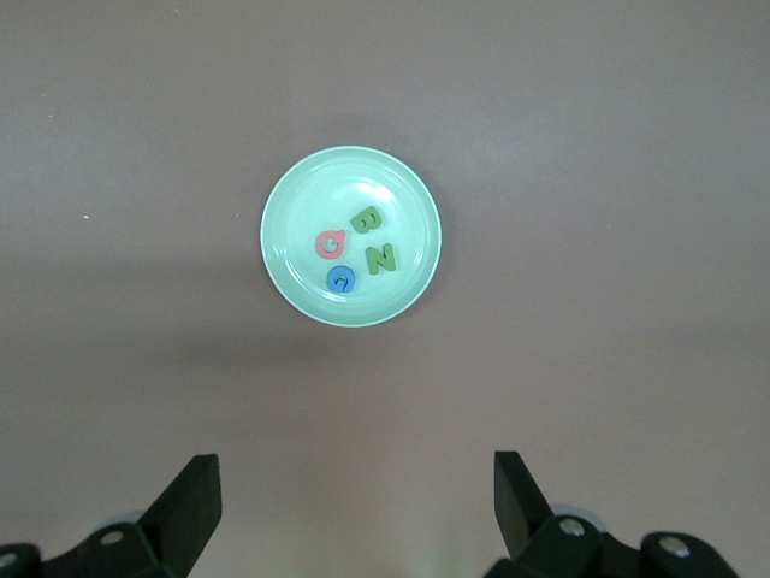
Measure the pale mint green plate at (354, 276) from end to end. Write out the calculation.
Real size ≈ 19.7 cm
Opposite edges: (351, 146), (351, 326)
Apparent size = 326 − 146 = 180 px
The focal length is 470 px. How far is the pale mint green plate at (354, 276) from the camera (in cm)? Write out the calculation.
Depth = focal length × real size ÷ apparent size = 470 × 19.7 ÷ 180 = 51.4 cm
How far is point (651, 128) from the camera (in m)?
0.51
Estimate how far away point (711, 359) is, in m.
0.57
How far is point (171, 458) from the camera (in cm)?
58.1
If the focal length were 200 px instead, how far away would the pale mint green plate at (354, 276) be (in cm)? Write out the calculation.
Depth = focal length × real size ÷ apparent size = 200 × 19.7 ÷ 180 = 21.9 cm
